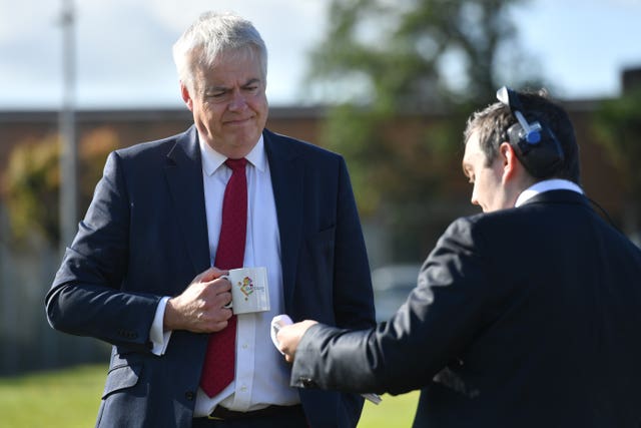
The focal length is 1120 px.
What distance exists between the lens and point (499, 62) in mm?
42844

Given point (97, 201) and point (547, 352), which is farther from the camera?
point (97, 201)

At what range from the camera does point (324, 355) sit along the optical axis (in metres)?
3.53

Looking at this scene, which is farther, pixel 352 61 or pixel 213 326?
pixel 352 61

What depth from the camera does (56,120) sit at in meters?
43.9

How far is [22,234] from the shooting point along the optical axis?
3183 centimetres

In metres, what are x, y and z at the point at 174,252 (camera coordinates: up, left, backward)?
(-0.14, 0.54, -4.15)

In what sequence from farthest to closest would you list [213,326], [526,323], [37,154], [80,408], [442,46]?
1. [442,46]
2. [37,154]
3. [80,408]
4. [213,326]
5. [526,323]

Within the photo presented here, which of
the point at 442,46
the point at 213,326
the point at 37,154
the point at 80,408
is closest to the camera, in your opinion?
the point at 213,326

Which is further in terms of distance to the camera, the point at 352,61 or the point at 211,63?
the point at 352,61

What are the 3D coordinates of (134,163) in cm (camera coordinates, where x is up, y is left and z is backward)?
(19, 71, -429)

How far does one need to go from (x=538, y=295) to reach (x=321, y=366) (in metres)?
0.73

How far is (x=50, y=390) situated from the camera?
63.7ft

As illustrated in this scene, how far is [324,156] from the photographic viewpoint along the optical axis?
177 inches

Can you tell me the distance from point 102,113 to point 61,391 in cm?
2602

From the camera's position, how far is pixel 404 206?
4425 cm

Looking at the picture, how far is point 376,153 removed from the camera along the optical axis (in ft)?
144

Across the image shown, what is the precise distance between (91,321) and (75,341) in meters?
23.3

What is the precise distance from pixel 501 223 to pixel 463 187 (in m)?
41.6

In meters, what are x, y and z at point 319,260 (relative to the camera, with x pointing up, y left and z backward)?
(-0.18, 0.00, -4.28)

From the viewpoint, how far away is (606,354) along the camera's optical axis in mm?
3316

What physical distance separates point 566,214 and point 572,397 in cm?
55

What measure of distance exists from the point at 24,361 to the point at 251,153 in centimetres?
2269
